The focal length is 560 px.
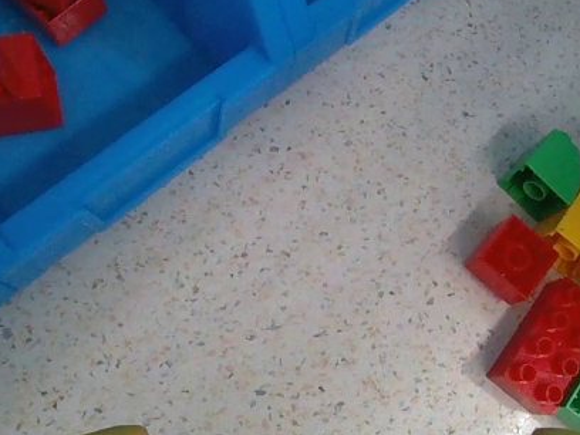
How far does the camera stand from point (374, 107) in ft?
1.009

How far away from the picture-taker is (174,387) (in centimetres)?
25.6

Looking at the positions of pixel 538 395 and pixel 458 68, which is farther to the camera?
pixel 458 68

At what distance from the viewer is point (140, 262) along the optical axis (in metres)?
0.271

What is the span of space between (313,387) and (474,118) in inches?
6.86

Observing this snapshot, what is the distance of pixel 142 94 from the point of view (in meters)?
0.292

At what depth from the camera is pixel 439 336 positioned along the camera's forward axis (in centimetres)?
27.5

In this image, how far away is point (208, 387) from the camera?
25.8cm

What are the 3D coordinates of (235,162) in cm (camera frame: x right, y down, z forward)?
(-2.8, -2.8, 29.0)

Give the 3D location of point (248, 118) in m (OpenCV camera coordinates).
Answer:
(-0.022, -0.052, 0.298)

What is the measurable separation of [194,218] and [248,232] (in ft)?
0.090

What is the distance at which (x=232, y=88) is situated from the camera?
24.1cm

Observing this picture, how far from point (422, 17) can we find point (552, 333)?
19.3cm

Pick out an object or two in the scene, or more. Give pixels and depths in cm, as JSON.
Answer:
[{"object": "blue tray", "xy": [231, 86], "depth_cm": 24.1}]

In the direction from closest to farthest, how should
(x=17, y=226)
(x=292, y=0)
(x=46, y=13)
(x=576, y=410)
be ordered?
(x=17, y=226) < (x=292, y=0) < (x=576, y=410) < (x=46, y=13)

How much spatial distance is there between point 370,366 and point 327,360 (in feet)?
0.071

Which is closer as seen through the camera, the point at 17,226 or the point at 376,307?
the point at 17,226

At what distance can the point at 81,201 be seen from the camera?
221 millimetres
